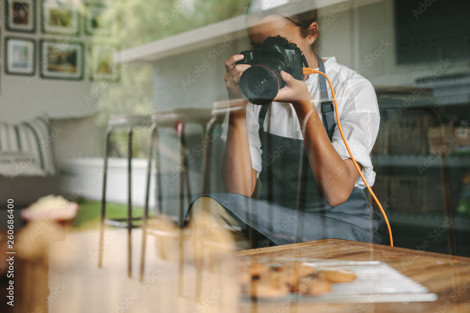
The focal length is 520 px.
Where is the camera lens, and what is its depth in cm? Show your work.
Position in the image: (262, 82)
Opposite edges: (246, 99), (280, 62)
Size in pixels = sqrt((280 - 246)**2 + (99 - 62)**2) = 50 px
Real size ~ 11.3 cm
Distance = focal length * real size / size in pixels = 520 * 11.3 / 50 = 117.5 cm
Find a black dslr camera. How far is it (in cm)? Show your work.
Position in the image: (270, 69)
Opposite edges: (243, 96), (294, 43)
Size in pixels = sqrt((294 - 243)**2 + (96 - 43)**2) = 74 px
Real size ~ 16.8 cm
Distance = focal length * real size / size in pixels = 520 * 16.8 / 74 = 118.1 cm
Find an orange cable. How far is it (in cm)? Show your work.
Position in the image: (347, 146)
Opposite edges: (309, 67), (392, 246)
Size in pixels = sqrt((392 - 309)**2 + (246 - 67)**2) = 197 px
Real size ~ 47.4 cm
Distance = focal length * real size / size in pixels = 520 * 47.4 / 197 = 125.1 cm
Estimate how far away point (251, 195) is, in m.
1.277
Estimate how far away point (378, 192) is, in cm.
134.0
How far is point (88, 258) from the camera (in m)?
1.263
